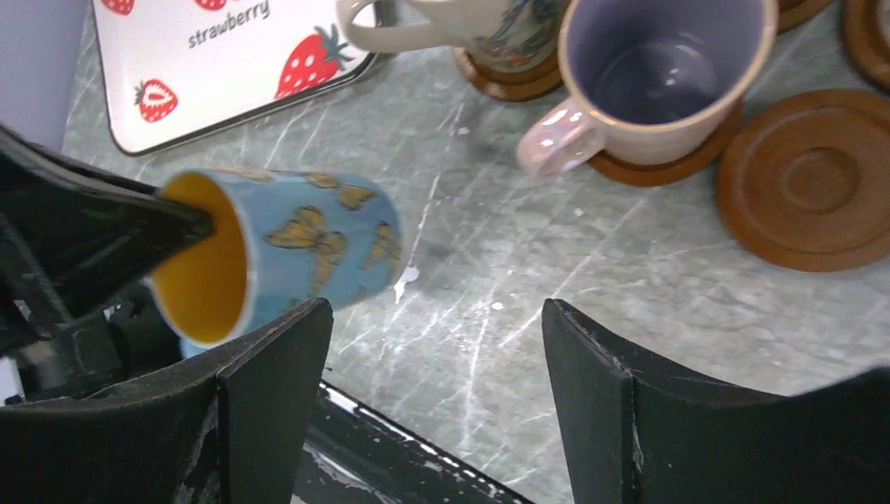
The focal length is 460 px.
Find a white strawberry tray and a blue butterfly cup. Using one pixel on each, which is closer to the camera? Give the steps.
White strawberry tray: pixel (211, 62), depth: about 46.1 cm
Blue butterfly cup: pixel (304, 244), depth: about 21.6 cm
Depths: 21.6 < 46.1
Closer: blue butterfly cup
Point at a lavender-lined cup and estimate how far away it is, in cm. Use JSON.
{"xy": [662, 58], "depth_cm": 30.3}
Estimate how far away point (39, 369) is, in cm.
34.9
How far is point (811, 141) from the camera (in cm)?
27.4
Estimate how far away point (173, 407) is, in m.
0.067
